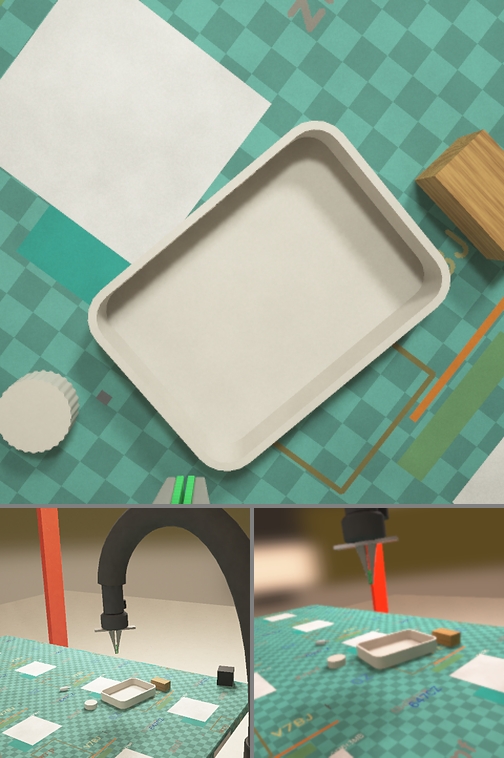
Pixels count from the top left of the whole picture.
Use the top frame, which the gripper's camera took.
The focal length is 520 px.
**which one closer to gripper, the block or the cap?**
The cap.

